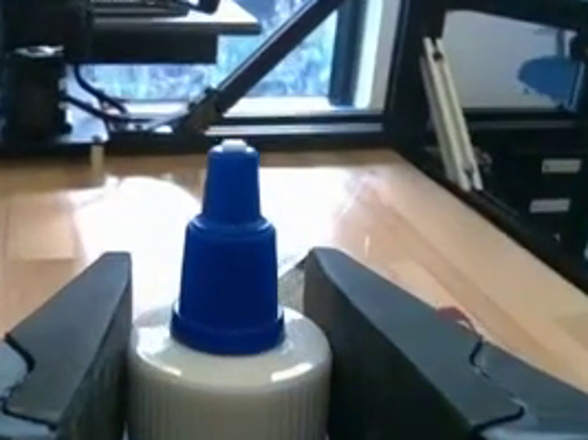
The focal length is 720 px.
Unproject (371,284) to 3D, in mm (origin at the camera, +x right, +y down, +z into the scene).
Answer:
(9, 8, 94)

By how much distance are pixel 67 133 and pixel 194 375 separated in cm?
59.8

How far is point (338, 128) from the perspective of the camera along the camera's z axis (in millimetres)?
743

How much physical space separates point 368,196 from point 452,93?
147 mm

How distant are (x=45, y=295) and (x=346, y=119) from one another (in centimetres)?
42.6

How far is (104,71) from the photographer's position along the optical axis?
94.4cm

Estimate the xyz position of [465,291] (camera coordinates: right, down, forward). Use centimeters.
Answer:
(11.1, 4.6, 51.2)

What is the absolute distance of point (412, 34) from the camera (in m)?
0.71

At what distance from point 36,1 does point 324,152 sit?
1.056 feet

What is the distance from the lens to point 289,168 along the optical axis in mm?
687

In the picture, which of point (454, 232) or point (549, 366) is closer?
point (549, 366)

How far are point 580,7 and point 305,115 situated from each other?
13.63 inches

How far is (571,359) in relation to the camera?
45.1 centimetres

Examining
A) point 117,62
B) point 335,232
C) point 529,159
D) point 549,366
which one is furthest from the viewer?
point 117,62

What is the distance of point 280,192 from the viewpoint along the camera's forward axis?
62.8cm

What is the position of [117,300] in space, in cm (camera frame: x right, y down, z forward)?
(-2.1, 1.0, 8.3)

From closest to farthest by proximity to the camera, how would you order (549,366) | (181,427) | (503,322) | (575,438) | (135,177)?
(575,438) < (181,427) < (549,366) < (503,322) < (135,177)

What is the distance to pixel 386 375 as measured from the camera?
0.257ft

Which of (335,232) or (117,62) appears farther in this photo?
(117,62)

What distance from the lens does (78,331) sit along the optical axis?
74 millimetres

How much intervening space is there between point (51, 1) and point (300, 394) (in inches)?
22.08

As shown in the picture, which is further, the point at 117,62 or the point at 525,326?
the point at 117,62

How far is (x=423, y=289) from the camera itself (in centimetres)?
50.4
